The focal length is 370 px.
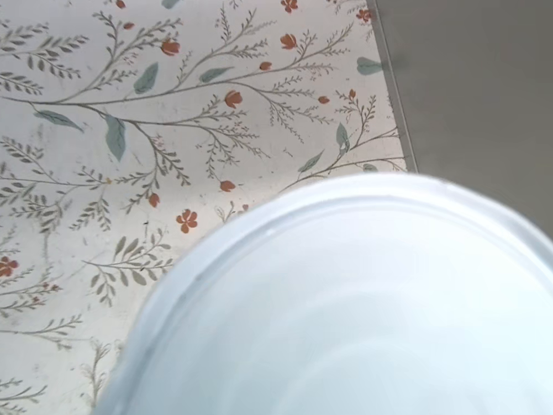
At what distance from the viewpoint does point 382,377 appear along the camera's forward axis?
0.495 ft

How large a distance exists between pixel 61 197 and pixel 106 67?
109mm

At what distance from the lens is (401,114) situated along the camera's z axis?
0.309 metres

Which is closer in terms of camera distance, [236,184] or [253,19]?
[236,184]

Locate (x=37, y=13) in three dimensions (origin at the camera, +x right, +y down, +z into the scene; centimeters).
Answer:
(-20.7, -16.4, 37.0)

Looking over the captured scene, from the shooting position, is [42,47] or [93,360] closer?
[93,360]

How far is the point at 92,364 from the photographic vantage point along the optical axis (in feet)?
1.029

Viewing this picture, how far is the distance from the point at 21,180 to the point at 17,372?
0.429ft

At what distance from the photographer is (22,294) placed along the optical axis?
0.327 meters

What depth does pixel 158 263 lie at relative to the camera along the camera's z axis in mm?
322

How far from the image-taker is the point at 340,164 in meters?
0.322

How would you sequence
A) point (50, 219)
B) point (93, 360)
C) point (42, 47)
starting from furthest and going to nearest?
point (42, 47) > point (50, 219) > point (93, 360)

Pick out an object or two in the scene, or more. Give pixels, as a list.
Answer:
- pale can (374, 348)

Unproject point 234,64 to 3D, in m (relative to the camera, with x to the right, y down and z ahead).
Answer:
(-0.036, -0.123, 0.347)

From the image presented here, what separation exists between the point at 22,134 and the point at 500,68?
362mm

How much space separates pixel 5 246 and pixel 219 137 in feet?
0.555

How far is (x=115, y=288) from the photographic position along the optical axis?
0.321 metres

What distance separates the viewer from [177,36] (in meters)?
0.356
